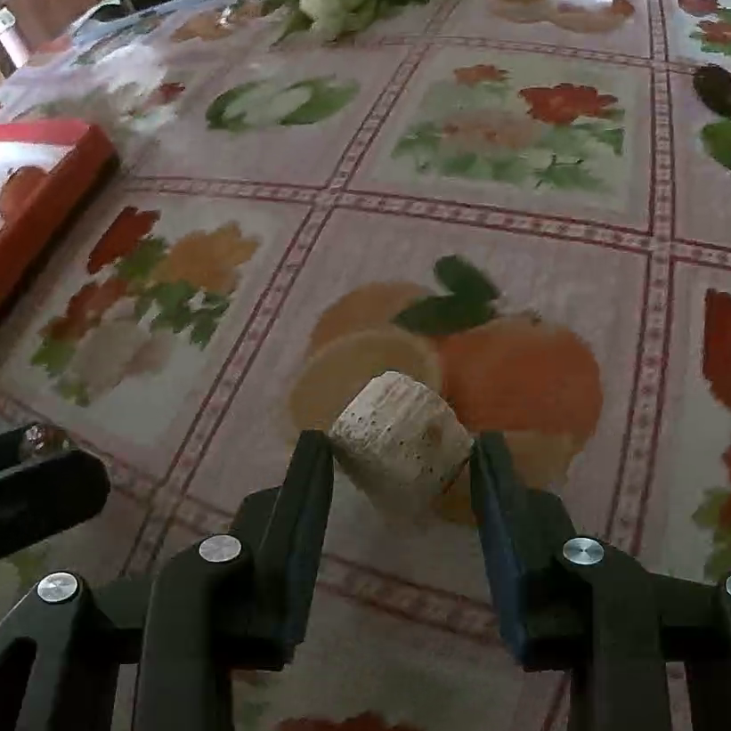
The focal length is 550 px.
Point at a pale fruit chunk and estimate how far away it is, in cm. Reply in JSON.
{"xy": [401, 441], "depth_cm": 10.8}
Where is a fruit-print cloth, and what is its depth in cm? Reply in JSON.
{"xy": [495, 199], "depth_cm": 18.9}
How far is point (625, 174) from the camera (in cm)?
18.5
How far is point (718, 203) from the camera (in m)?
0.170
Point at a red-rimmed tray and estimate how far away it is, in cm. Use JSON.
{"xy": [75, 151], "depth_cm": 22.2}
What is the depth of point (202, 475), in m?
0.147
